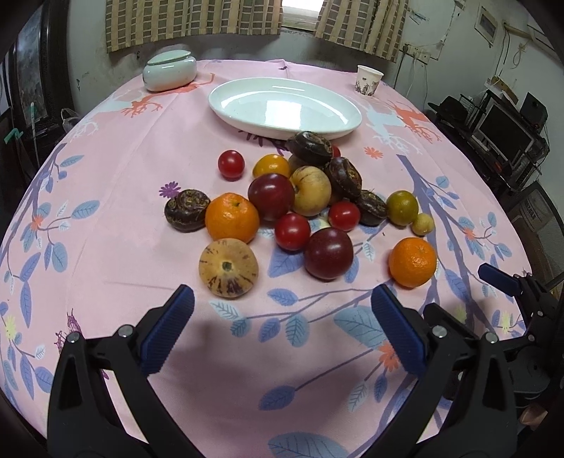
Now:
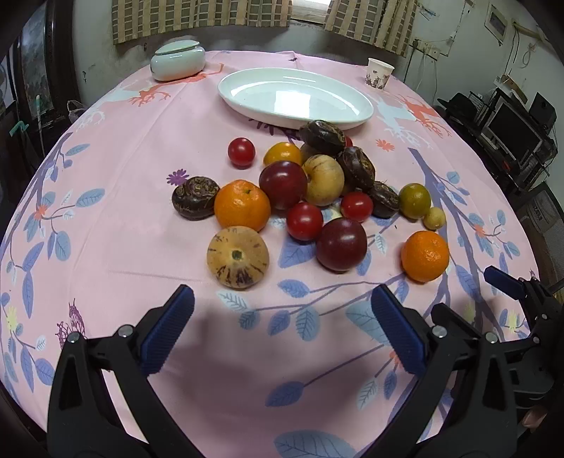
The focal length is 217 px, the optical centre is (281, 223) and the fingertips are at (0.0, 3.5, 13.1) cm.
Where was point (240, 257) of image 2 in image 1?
[230, 268]
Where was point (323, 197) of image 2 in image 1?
[311, 207]
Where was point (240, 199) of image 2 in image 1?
[229, 212]
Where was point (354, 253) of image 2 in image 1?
[341, 262]
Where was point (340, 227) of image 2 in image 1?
[327, 237]
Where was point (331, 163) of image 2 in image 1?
[318, 174]
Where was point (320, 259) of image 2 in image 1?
[308, 268]
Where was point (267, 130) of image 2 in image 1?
[256, 142]
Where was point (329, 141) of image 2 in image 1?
[316, 152]
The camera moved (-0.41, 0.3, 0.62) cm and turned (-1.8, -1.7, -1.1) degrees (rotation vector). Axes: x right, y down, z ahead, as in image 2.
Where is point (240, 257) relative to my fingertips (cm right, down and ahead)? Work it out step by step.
Same point in image 1: (230, 268)
Lens distortion: small
With the camera's turn undone = (230, 268) rotated by (1.8, 1.7, 1.1) degrees = (236, 260)
Shift in x = 236 − 240 = -4 px, too small to triangulate
Estimated depth ≈ 13.3 cm
Right of the camera = (x − centre x) × depth ÷ focal length = (240 − 281) × 13.3 ÷ 217 = -2.5 cm
Down from the camera = (y − centre y) × depth ÷ focal length = (257 − 223) × 13.3 ÷ 217 = 2.1 cm
Offset = (right, down, depth) − fingertips = (-2.5, 2.1, 13.3) − (0.0, 3.5, 13.1) = (-2.5, -1.4, 0.2) cm
Would closing now pinch that exact spot? maybe
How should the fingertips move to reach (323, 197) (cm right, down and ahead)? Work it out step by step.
Same point in image 1: (311, 207)
Lens distortion: small
With the camera's turn undone = (311, 207) rotated by (1.8, 1.7, 1.1) degrees = (318, 201)
Shift in x = 318 − 323 = -5 px, too small to triangulate
Estimated depth ≈ 18.4 cm
Right of the camera = (x − centre x) × depth ÷ focal length = (323 − 281) × 18.4 ÷ 217 = 3.6 cm
Down from the camera = (y − centre y) × depth ÷ focal length = (197 − 223) × 18.4 ÷ 217 = -2.2 cm
Offset = (right, down, depth) − fingertips = (3.6, -2.2, 18.4) − (0.0, 3.5, 13.1) = (3.6, -5.7, 5.3) cm
Would closing now pinch that exact spot? no
